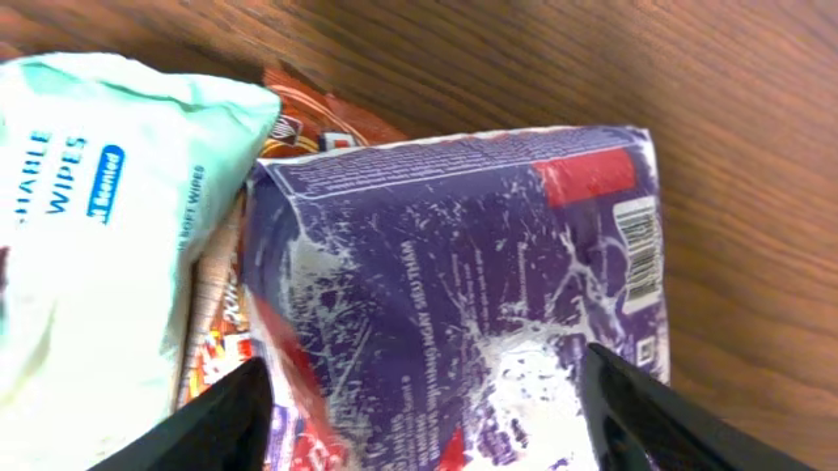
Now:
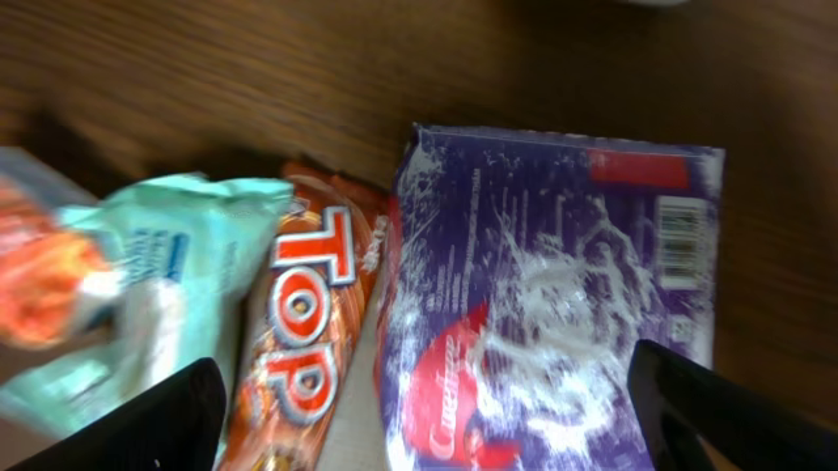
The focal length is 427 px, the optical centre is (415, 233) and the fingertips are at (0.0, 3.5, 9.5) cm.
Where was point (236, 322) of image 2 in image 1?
[186, 291]
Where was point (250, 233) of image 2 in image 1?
[225, 155]
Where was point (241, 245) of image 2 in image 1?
[211, 172]
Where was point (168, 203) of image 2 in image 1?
[89, 98]
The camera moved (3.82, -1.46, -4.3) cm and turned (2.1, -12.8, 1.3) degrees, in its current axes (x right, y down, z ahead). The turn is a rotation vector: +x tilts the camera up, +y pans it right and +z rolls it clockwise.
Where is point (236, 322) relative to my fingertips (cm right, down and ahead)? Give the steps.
Match in image 1: (186, 291)
Lens distortion: small
With the camera's turn undone = (186, 291) rotated by (-2.1, 12.8, -1.3) degrees = (298, 305)
Disparity in x = 298 - 236 = 62 px
Pixels from centre = 298 - 415 = -117 px
Depth = (focal length * move right - pixels from centre * move ahead) / disparity = (427 * 3.82 - (-117) * (-4.3)) / 62 = (1631.14 - 503.1) / 62 = 1128.04 / 62 = 18.2 cm
Right of the camera = (x - centre x) * depth / focal length = (236 - 415) * 18.2 / 427 = -7.6 cm
Down from the camera = (y - centre y) * depth / focal length = (322 - 233) * 18.2 / 427 = 3.8 cm
Offset = (right, down, depth) - fingertips = (-7.6, 3.8, 18.2) - (0.0, 3.5, 9.5) = (-7.6, 0.3, 8.7) cm
Between the fingers? no
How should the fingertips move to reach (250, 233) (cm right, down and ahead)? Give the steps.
Match in image 1: (225, 155)
Lens distortion: small
With the camera's turn undone = (225, 155) rotated by (-2.1, 12.8, -1.3) degrees = (330, 179)
Disparity in x = 330 - 250 = 80 px
Pixels from centre = 330 - 415 = -85 px
Depth = (focal length * move right - pixels from centre * move ahead) / disparity = (427 * 3.82 - (-85) * (-4.3)) / 80 = (1631.14 - 365.5) / 80 = 1265.64 / 80 = 15.8 cm
Right of the camera = (x - centre x) * depth / focal length = (250 - 415) * 15.8 / 427 = -6.1 cm
Down from the camera = (y - centre y) * depth / focal length = (233 - 233) * 15.8 / 427 = 0.0 cm
Offset = (right, down, depth) - fingertips = (-6.1, 0.0, 15.8) - (0.0, 3.5, 9.5) = (-6.1, -3.5, 6.3) cm
Between the fingers? no
